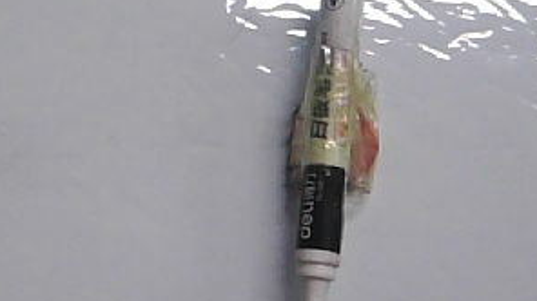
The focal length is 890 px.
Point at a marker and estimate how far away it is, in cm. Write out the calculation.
Pixel: (325, 115)
Endpoints: (301, 143), (351, 150)
Apparent size = √((351 − 301)² + (150 − 143)²) = 50 px
Real size ≈ 1.6 cm
Distance from the camera = focal length × real size / apparent size = 890 × 1.6 / 50 = 28.5 cm
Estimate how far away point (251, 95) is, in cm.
32.2
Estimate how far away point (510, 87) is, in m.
0.33
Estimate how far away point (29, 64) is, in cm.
32.4
